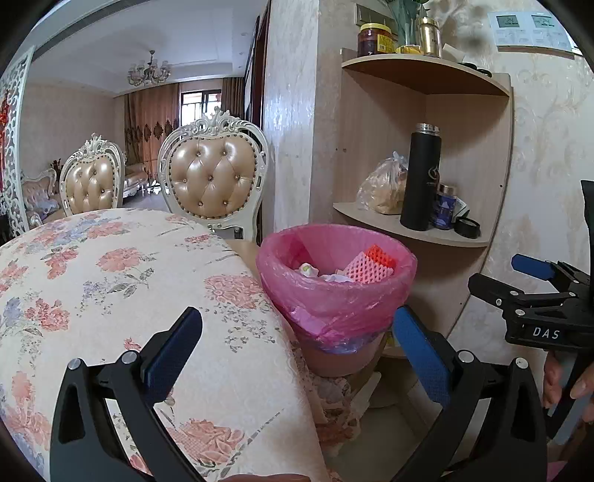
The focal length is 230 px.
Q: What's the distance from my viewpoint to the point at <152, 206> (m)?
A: 3.110 meters
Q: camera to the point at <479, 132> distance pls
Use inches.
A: 14.2 inches
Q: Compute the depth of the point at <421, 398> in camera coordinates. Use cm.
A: 60.8 centimeters
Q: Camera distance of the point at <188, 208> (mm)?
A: 984 millimeters
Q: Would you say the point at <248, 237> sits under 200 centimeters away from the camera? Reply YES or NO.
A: YES
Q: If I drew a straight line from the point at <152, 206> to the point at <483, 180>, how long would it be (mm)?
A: 3942 millimeters
